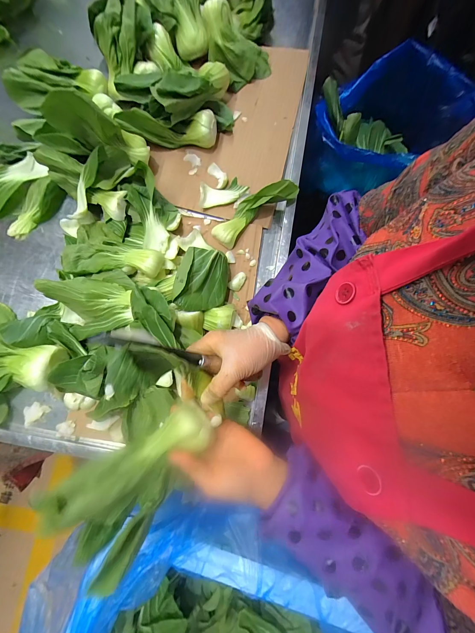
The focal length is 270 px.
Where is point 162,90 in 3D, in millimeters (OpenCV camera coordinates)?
(-121, -365, 435)

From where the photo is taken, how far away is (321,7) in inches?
22.69

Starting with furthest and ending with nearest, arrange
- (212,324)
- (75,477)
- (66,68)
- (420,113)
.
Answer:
(420,113) → (66,68) → (212,324) → (75,477)

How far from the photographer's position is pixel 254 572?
0.361m

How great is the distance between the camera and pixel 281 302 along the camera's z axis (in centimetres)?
30.7

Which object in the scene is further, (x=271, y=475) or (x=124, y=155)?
(x=124, y=155)

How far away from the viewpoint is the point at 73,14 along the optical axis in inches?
25.23

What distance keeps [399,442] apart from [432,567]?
7.5 cm

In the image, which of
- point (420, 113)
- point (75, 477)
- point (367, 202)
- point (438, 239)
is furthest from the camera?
point (420, 113)

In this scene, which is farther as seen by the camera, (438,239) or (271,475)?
(271,475)

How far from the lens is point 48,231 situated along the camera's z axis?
20.17 inches

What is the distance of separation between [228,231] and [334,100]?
444 millimetres

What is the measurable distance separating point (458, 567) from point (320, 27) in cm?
86.4

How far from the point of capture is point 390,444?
184 millimetres

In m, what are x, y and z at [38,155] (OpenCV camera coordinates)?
(-0.337, -0.272, 0.455)

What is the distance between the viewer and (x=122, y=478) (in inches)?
10.81

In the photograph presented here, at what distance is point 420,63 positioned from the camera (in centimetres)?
60.1

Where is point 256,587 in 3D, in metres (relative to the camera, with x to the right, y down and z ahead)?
(0.025, 0.354, 0.352)

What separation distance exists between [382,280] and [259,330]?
0.148 metres

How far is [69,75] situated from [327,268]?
0.619 metres

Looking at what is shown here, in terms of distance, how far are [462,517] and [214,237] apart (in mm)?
468

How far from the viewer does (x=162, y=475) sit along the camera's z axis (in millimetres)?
301
